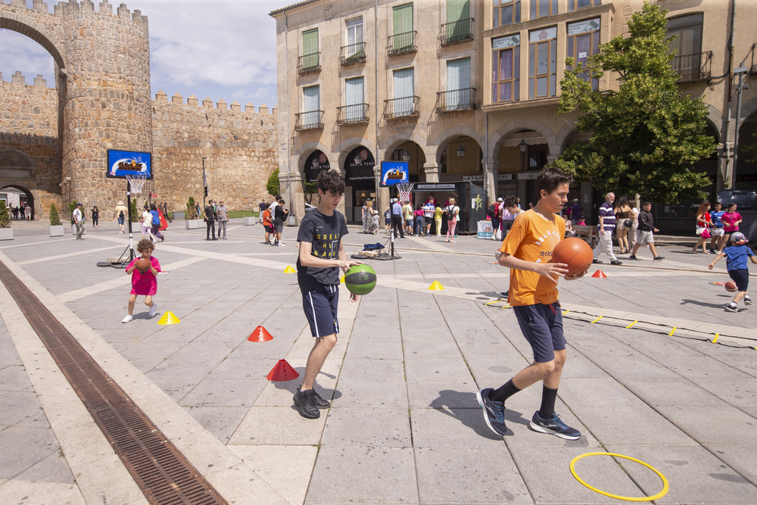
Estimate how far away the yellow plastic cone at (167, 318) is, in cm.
654.3
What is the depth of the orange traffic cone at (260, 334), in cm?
566.0
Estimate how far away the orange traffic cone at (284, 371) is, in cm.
444.5
